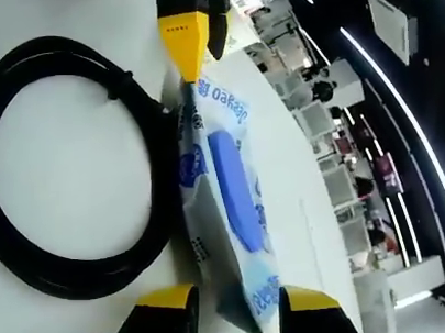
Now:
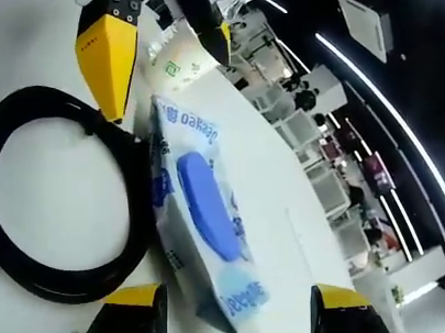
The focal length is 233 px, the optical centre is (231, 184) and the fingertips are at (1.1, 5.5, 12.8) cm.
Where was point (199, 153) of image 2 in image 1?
[228, 132]
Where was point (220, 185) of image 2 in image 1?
[246, 168]
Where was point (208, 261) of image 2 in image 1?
[237, 251]
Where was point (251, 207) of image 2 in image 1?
[271, 194]
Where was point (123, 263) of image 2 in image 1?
[140, 253]
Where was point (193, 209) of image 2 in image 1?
[224, 192]
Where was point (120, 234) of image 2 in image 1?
[139, 218]
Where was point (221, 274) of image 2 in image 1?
[246, 266]
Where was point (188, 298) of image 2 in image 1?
[209, 292]
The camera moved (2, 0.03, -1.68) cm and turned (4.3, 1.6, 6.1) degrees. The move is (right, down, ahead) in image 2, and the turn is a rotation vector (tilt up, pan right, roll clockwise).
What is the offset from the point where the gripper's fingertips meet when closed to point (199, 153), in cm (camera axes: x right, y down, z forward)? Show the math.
Match in image 1: (228, 132)
Lens distortion: small
Corrected for the turn = (228, 132) rotated by (-4.3, -1.6, -6.1) degrees = (217, 151)
Disparity in x = 217 - 199 = 18 px
Pixels from centre = 217 - 231 = -14 px
Depth = (focal length × move right - pixels from centre × move ahead) / disparity = (233 × 2 - (-14) × (-1.68)) / 18 = (466 - 23.52) / 18 = 442.48 / 18 = 24.6 cm
Right of the camera = (x - centre x) × depth / focal length = (199 - 231) × 24.6 / 233 = -3.4 cm
Down from the camera = (y - centre y) × depth / focal length = (153 - 184) × 24.6 / 233 = -3.3 cm
Offset = (right, down, depth) - fingertips = (-3.4, -3.3, 24.6) - (1.1, 5.5, 12.8) = (-4.5, -8.8, 11.8) cm
Is that point where the fingertips would close? no
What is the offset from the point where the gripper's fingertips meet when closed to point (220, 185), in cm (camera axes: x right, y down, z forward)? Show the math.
Match in image 1: (246, 168)
Lens distortion: small
Corrected for the turn = (246, 168) rotated by (-4.3, -1.6, -6.1) degrees = (239, 184)
Disparity in x = 239 - 220 = 19 px
Pixels from centre = 239 - 231 = 8 px
Depth = (focal length × move right - pixels from centre × move ahead) / disparity = (233 × 2 - 8 × (-1.68)) / 19 = (466 - (-13.44)) / 19 = 479.44 / 19 = 25.2 cm
Right of the camera = (x - centre x) × depth / focal length = (220 - 231) × 25.2 / 233 = -1.2 cm
Down from the camera = (y - centre y) × depth / focal length = (185 - 184) × 25.2 / 233 = 0.1 cm
Offset = (right, down, depth) - fingertips = (-1.2, 0.1, 25.2) - (1.1, 5.5, 12.8) = (-2.3, -5.4, 12.4) cm
Is that point where the fingertips would close? no
